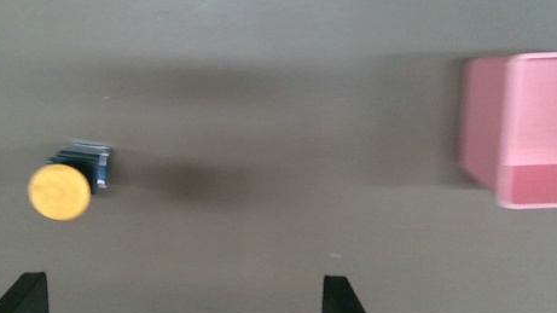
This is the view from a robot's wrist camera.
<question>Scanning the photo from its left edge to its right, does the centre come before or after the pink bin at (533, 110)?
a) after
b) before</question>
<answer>b)</answer>
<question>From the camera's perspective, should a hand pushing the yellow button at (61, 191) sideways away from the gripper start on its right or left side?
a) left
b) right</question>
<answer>b)</answer>
